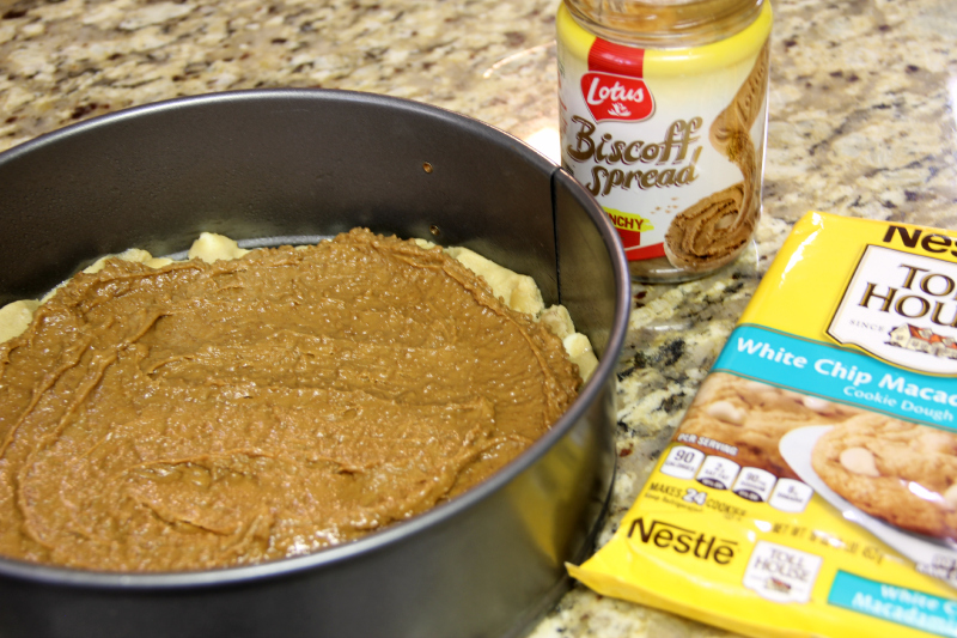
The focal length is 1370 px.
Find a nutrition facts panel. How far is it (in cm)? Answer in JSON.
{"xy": [737, 479], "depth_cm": 43.6}
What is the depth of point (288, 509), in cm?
45.0
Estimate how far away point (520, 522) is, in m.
0.400
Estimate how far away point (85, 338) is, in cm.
53.2
